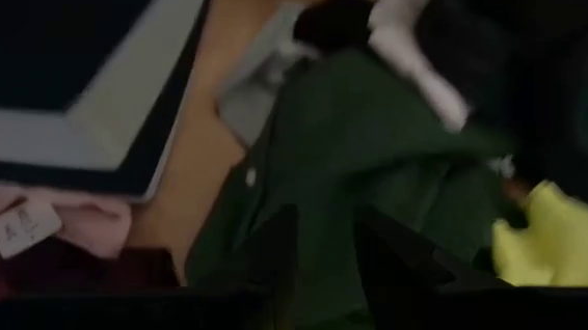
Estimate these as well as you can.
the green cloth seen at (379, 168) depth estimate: 216 millimeters
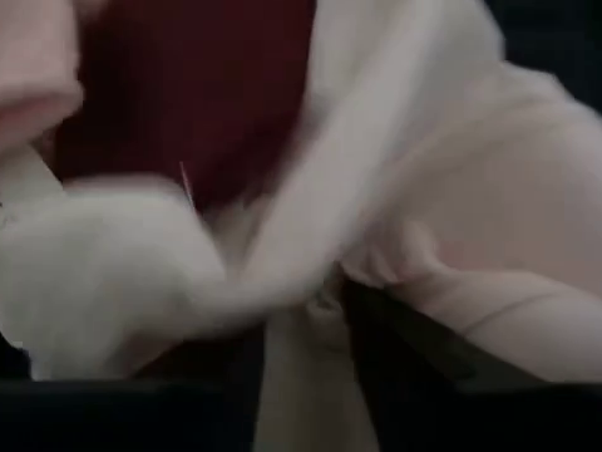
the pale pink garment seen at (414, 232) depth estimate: 98 millimeters
